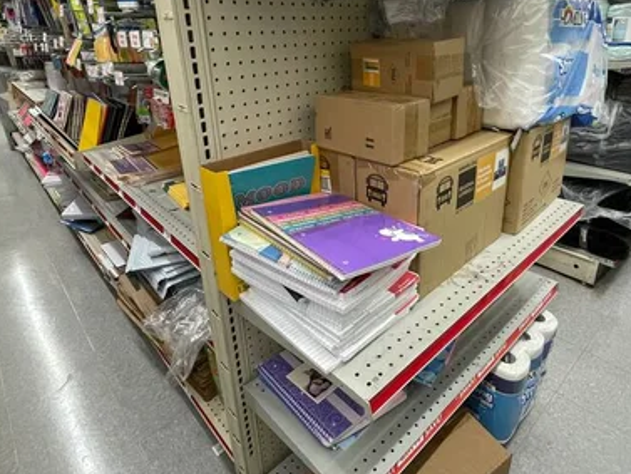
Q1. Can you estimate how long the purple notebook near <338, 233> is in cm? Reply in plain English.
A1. The overall length of the purple notebook near <338, 233> works out to 28.8 cm.

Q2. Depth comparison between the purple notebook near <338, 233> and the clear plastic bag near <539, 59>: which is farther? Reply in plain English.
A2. For the purple notebook near <338, 233> versus the clear plastic bag near <539, 59>, the deeper object is the clear plastic bag.

